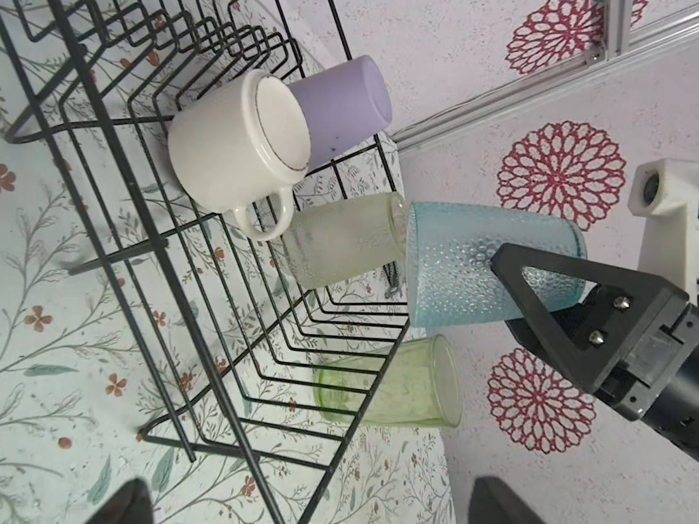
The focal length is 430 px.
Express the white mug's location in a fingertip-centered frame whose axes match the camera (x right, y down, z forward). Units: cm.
-5.5, -12.8, 20.1
